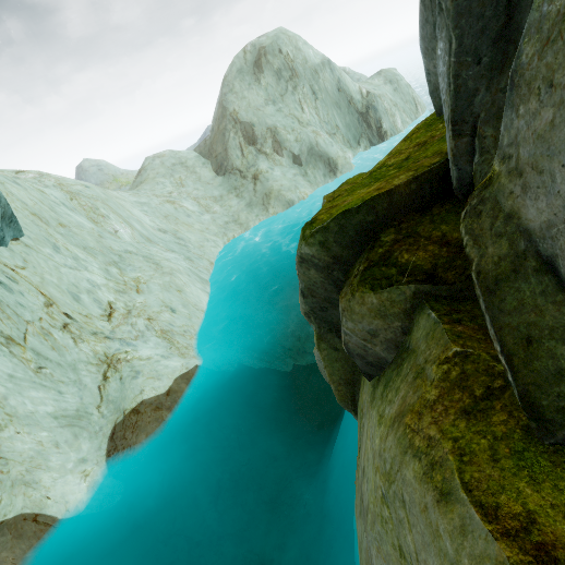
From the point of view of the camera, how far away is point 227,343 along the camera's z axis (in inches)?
733

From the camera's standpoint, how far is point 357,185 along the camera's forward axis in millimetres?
8357

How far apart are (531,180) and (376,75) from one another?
46.3m

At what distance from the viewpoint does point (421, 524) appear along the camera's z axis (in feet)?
10.3

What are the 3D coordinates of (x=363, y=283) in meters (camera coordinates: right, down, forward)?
(1.34, 0.01, 5.62)

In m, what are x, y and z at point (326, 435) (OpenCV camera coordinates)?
(1.96, 6.72, 15.04)

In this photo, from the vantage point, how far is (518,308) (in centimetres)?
267

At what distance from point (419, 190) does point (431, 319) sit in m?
2.82

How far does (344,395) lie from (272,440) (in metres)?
6.99

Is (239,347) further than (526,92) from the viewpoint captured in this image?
Yes

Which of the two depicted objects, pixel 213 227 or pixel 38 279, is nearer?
pixel 38 279

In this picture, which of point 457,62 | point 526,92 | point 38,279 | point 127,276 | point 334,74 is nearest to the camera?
point 526,92

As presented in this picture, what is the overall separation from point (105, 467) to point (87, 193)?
1546cm

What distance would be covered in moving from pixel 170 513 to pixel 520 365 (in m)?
13.2

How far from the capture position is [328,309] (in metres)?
8.18

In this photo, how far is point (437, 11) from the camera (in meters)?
4.74

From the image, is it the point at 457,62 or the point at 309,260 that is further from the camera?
the point at 309,260

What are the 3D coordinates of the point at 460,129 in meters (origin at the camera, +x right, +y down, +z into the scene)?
(2.63, -2.25, 4.99)

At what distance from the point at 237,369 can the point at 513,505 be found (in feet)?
50.5

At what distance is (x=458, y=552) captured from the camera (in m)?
2.53

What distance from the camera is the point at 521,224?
264cm

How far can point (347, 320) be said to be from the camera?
19.0ft

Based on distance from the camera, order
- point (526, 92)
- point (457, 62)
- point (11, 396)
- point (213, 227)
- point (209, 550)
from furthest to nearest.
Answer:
point (213, 227), point (11, 396), point (209, 550), point (457, 62), point (526, 92)
